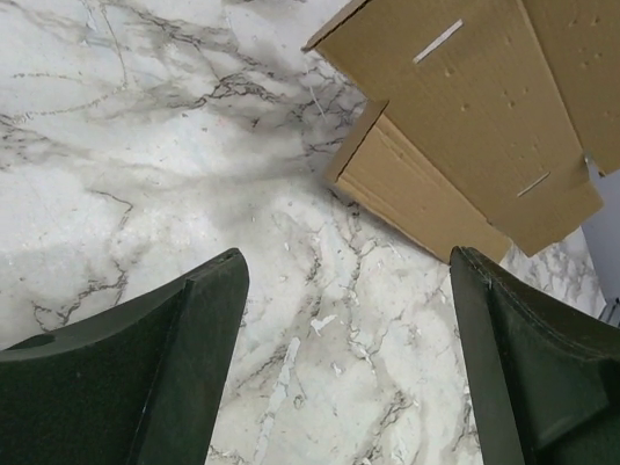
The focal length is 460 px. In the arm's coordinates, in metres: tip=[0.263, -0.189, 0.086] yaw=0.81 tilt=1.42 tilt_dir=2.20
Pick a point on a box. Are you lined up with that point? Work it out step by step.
Box: pixel (503, 84)
Going straight down, the gripper lands at: (214, 297)
Gap right in the image ≈ 0.104 m
Gap up in the image ≈ 0.127 m
Image right, in the arm's axes = (cos(yaw), sin(yaw)) = (cos(0.81), sin(0.81)) = (0.689, 0.724)
Image up, in the arm's axes = (-sin(yaw), cos(yaw)) = (-0.724, 0.689)
Move = gap right × image right + gap up × image up = 0.104 × (0.689, 0.724) + 0.127 × (-0.724, 0.689) = (-0.020, 0.163) m
Goal = tip + move = (0.263, -0.189) + (-0.020, 0.163) = (0.243, -0.026) m
Length of the move = √((-0.020)² + 0.163²) = 0.164 m
Lined up (within 0.02 m)? 0.164 ≥ 0.02, so no
